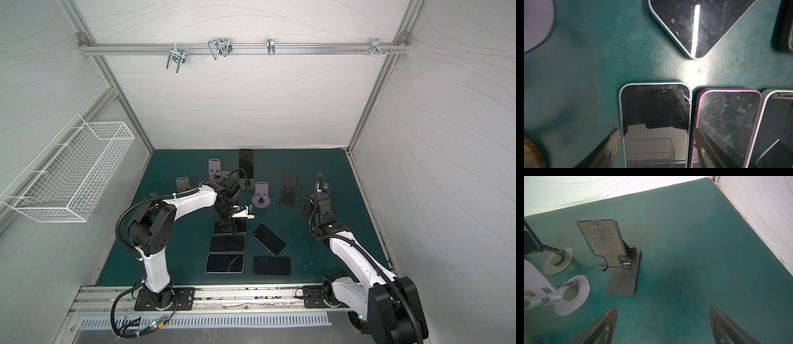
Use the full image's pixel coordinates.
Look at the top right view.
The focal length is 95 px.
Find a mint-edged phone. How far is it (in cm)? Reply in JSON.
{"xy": [655, 116], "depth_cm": 10.4}
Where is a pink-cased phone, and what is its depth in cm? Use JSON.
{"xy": [727, 123], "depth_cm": 11.0}
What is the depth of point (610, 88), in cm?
9.8
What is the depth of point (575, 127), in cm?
10.1
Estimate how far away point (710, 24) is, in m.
0.089
